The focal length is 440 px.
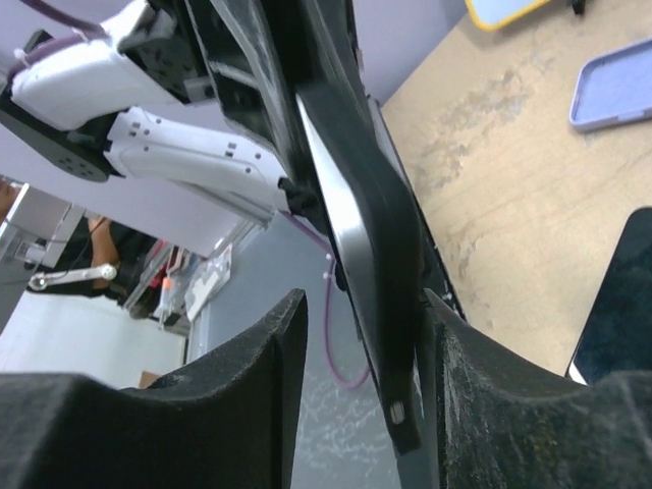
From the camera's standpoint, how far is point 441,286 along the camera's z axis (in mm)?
436

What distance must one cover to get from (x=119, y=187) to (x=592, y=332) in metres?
0.895

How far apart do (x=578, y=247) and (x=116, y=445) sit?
36.9 cm

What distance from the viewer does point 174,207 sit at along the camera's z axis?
0.984m

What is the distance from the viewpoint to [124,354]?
2.742 m

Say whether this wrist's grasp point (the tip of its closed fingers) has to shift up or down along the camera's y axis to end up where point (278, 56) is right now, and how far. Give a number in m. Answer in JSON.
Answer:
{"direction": "up", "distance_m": 0.074}

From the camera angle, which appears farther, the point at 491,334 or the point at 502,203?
the point at 502,203

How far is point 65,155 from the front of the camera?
472 mm

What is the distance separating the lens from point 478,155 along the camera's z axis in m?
0.475

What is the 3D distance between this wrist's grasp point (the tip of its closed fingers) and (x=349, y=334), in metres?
0.383

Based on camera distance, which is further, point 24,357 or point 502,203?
point 24,357

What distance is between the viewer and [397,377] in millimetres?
123

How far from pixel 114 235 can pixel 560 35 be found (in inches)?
63.71

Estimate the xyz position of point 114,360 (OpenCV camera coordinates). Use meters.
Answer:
(-1.233, 0.680, 2.694)

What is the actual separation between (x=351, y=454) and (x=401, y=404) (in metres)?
0.347

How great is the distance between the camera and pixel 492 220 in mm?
421

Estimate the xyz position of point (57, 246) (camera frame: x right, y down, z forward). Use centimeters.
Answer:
(-66.5, 0.4, 115.9)

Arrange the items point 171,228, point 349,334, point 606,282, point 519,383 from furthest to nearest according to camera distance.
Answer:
1. point 171,228
2. point 349,334
3. point 606,282
4. point 519,383

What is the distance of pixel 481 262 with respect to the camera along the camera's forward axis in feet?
1.353

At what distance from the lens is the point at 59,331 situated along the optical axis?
2.628 metres

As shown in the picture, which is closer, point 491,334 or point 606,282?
point 606,282

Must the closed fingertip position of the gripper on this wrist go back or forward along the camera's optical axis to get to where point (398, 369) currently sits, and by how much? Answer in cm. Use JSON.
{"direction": "back", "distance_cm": 2.7}

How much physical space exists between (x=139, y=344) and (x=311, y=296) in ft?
8.276

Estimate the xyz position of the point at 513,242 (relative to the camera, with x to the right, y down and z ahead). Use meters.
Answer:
(0.172, -0.001, 0.390)

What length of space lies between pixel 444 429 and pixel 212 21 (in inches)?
6.39

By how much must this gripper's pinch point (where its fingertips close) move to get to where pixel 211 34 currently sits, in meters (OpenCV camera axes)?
(-0.056, -0.098, 0.026)

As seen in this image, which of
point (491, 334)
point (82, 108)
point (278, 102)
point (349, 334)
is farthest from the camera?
point (349, 334)
